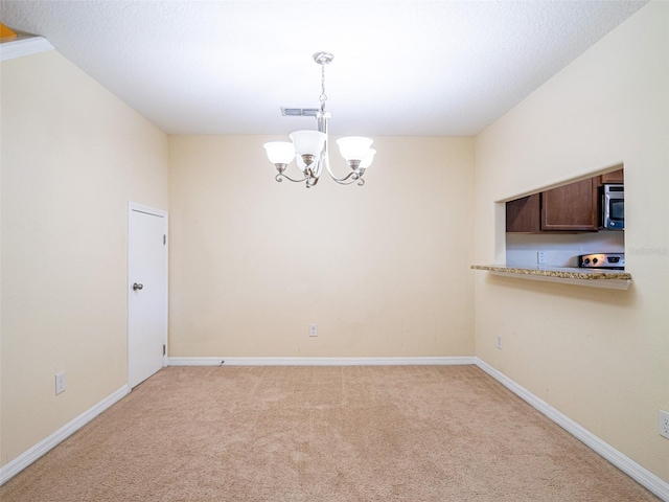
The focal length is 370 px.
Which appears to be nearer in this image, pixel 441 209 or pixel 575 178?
pixel 575 178

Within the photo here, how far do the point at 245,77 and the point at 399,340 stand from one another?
2.86 metres

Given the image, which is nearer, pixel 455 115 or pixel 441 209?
pixel 455 115

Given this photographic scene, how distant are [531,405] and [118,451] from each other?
2.86 metres

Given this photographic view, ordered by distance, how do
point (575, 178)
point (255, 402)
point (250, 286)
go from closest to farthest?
point (575, 178), point (255, 402), point (250, 286)

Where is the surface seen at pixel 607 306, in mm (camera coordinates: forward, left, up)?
(2125, -1563, -320)

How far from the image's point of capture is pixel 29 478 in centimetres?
194

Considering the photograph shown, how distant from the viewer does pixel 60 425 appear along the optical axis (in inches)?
91.2

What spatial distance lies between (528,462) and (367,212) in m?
2.55

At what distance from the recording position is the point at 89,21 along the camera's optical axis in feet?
6.56

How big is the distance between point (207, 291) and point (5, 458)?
213 centimetres

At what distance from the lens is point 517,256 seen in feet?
12.8

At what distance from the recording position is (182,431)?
2.45m

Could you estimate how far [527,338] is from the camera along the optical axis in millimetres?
2969

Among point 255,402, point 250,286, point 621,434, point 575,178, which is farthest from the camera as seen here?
point 250,286

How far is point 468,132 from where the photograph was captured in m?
3.81

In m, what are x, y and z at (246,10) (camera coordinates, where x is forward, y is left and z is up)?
(1.90, 0.45, 1.22)

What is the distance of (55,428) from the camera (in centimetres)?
228

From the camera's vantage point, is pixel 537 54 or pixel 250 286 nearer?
pixel 537 54

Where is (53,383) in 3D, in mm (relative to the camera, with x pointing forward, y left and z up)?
(2268, 1713, -807)

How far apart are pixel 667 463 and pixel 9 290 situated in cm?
337

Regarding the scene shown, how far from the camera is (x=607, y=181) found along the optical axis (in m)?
3.44

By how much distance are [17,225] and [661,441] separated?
3.45 metres
